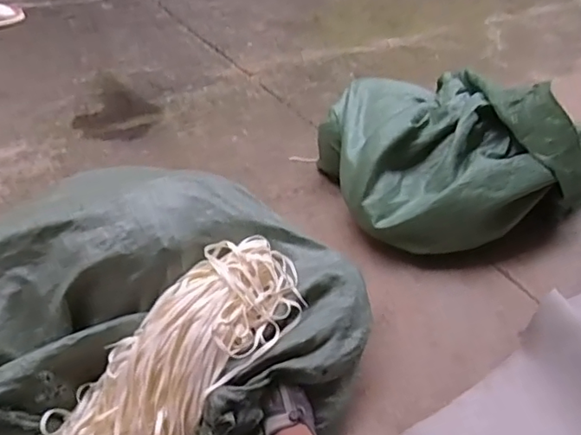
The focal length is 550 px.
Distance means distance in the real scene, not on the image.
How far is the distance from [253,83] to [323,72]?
0.308m

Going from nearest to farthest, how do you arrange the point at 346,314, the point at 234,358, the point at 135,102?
the point at 234,358, the point at 346,314, the point at 135,102

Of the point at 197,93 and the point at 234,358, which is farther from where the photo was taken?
the point at 197,93

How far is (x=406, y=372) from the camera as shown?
108.1 cm

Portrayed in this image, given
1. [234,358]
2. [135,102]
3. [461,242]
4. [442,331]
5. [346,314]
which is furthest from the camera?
[135,102]

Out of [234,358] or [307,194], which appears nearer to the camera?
[234,358]

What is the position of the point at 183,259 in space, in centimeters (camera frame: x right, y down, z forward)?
(-17.2, 7.1, 91.6)

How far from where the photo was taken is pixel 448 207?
1.226m

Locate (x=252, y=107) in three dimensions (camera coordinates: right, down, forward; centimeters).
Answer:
(-12.1, -37.0, 191.0)

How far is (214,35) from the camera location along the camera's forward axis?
248.4 cm

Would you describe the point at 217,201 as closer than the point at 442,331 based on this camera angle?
Yes

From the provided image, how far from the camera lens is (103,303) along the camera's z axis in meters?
0.915

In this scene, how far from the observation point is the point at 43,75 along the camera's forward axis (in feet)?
6.754

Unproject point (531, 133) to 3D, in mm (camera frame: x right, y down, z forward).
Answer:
(593, -208, 1297)

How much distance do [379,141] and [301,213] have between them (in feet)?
0.977

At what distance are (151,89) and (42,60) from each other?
44.1 cm

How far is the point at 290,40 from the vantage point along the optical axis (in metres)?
2.475

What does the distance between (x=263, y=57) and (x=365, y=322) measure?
61.82 inches

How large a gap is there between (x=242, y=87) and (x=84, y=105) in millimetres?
530

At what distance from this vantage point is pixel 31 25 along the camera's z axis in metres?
2.402

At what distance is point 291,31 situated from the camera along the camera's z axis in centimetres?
254.6

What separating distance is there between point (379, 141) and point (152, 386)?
30.17 inches

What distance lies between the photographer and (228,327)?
0.860 meters
